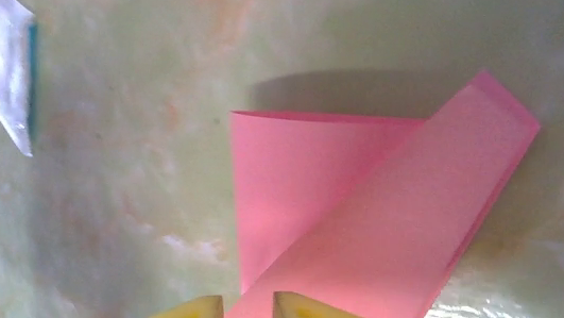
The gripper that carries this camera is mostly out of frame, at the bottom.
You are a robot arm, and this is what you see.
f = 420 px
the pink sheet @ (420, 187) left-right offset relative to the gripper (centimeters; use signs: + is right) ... 4.1
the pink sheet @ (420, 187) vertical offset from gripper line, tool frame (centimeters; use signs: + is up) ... 2.3
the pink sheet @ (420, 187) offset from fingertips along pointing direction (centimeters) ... 1.6
